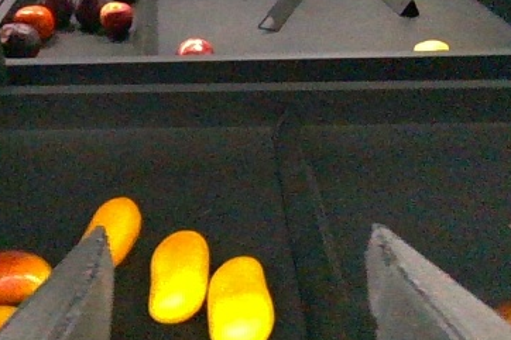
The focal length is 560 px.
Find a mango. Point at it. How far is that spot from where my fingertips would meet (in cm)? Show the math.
Where the fingertips would meet: at (227, 241), depth ≈ 10.0 cm
Mango: at (179, 260), depth ≈ 60.8 cm
Forward = object depth - fingertip depth = 60.8 - 10.0 = 50.8 cm
Right of the fingertips ≈ -1.2 cm
Down from the fingertips ≈ 13.4 cm
Total distance = √(forward² + right² + down²) = √(50.8² + (-1.2)² + 13.4²) = 52.6 cm
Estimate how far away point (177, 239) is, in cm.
63.9
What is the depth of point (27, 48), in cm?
110.8
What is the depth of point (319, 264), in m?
0.607
